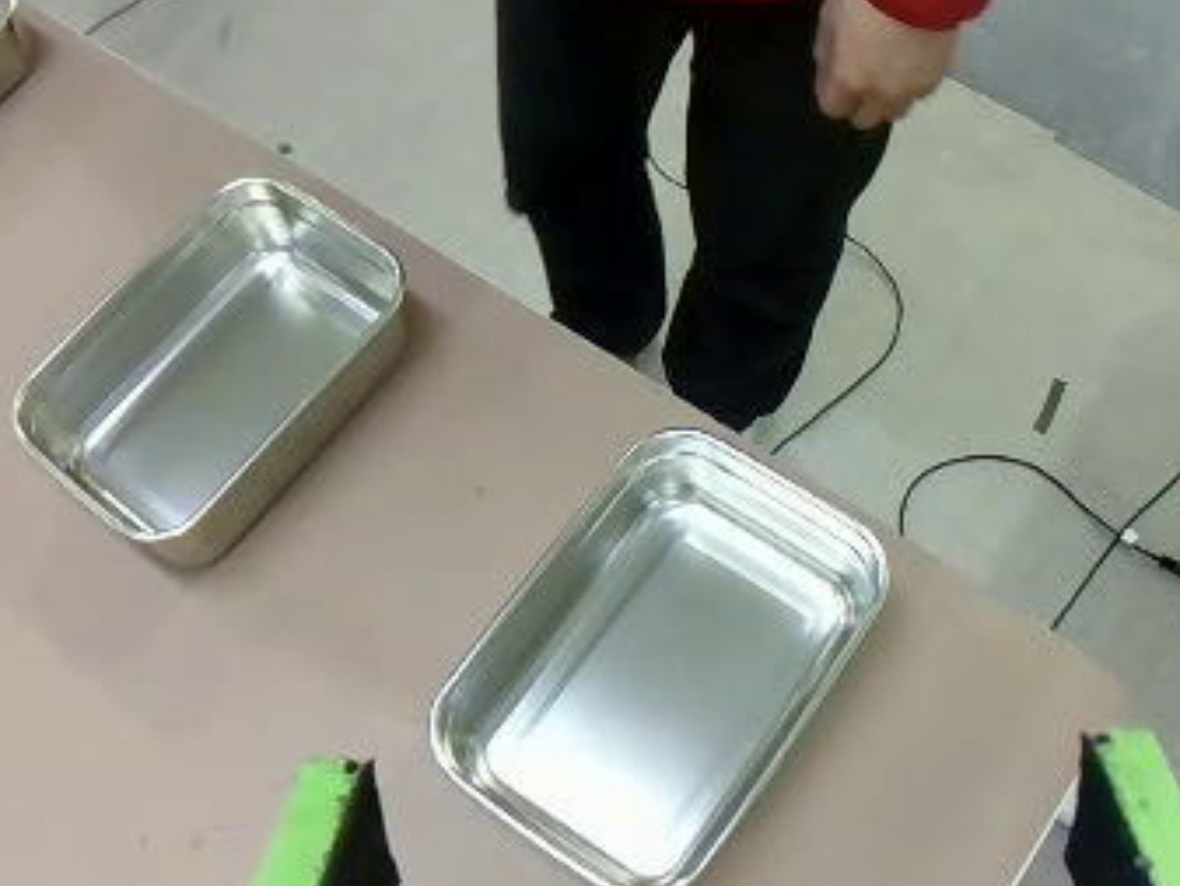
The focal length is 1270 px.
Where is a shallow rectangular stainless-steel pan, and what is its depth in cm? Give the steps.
Pixel: (649, 674)
Edges: (530, 840), (786, 481)
Size in pixels = sqrt((786 - 530)**2 + (840 - 481)**2) = 441 px
Actual size ~ 18.9 cm
Distance = focal length * actual size / size in pixels = 1270 * 18.9 / 441 = 54.4 cm
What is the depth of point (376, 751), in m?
0.54
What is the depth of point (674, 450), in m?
0.56
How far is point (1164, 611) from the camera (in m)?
1.49
